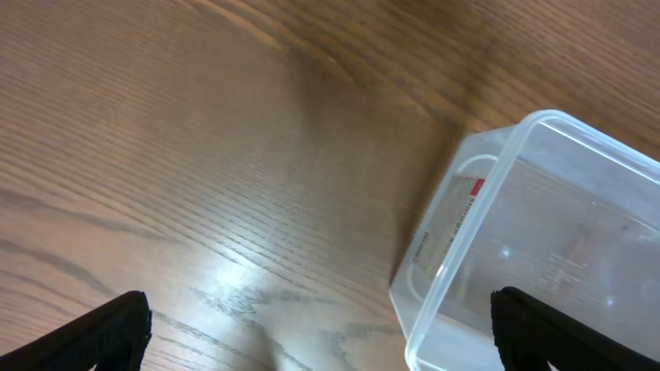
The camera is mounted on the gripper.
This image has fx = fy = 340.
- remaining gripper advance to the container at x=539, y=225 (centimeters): 19.1
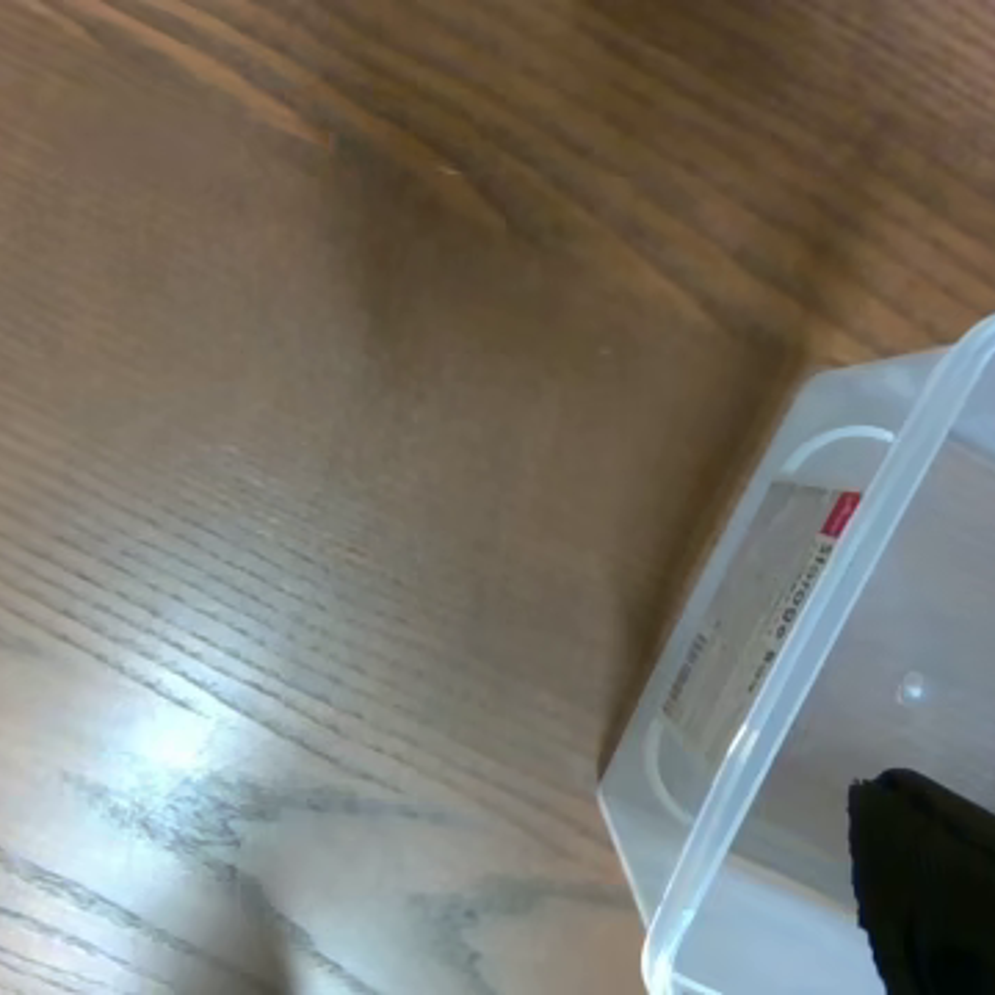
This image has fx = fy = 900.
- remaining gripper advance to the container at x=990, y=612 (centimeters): 18.7
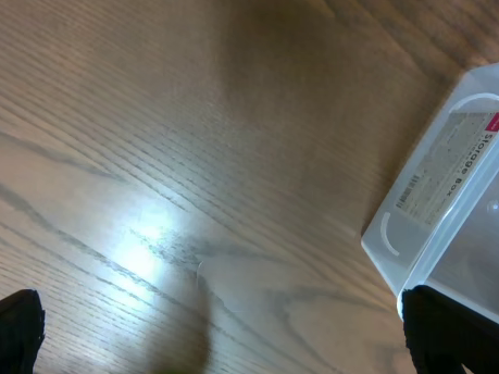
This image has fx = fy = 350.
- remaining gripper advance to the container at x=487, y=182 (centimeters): 9.5
